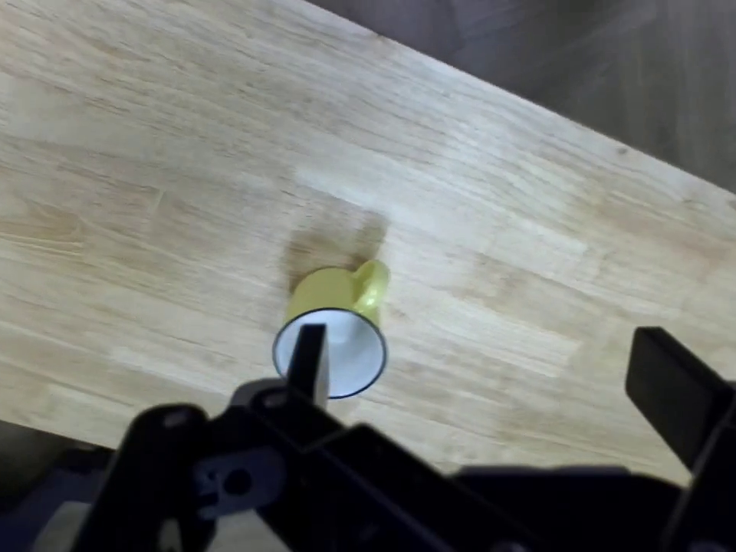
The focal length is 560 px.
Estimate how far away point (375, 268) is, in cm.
48.4
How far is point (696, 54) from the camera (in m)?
1.13
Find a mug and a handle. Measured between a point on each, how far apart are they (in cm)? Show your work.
Mug: at (337, 297), depth ≈ 47.7 cm
Handle: at (371, 277), depth ≈ 47.8 cm
Offset in the image plane ≈ 3.4 cm
Depth offset = 47.8 - 47.7 = 0.1 cm
Distance = √(offset in the image plane² + depth offset²) = √(3.4² + 0.1²) = 3.4 cm
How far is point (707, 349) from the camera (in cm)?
59.7
